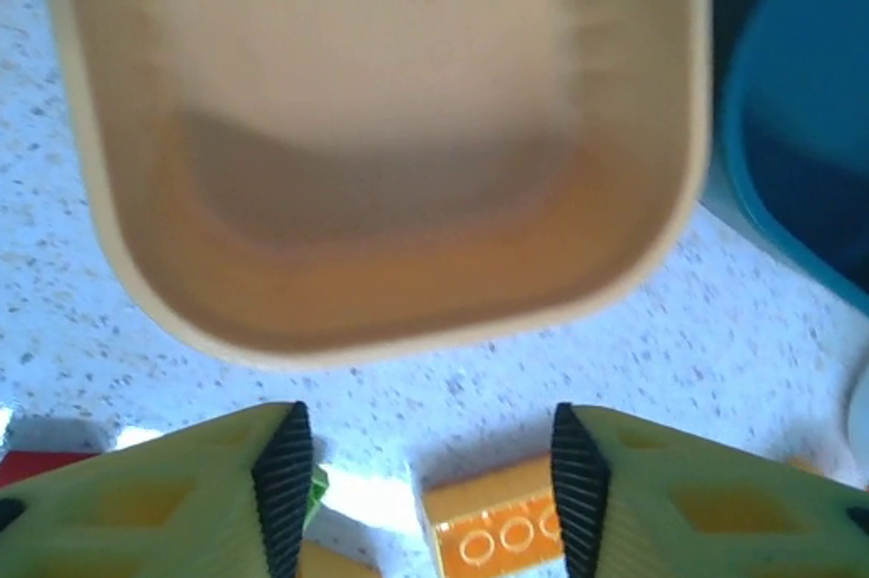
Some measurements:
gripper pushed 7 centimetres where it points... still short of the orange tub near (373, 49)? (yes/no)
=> Yes.
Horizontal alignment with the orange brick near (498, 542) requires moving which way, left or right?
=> Confirmed: right.
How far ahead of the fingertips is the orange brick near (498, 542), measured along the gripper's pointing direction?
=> Approx. 9.1 centimetres.
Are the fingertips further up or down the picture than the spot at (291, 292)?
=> In the picture, the fingertips appear further down.
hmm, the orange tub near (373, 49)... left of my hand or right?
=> I'd say left.
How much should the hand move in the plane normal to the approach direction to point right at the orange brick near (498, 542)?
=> Move 2.6 centimetres right and 15.3 centimetres down.
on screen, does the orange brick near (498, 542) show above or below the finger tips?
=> In the picture, the orange brick near (498, 542) is below the finger tips.
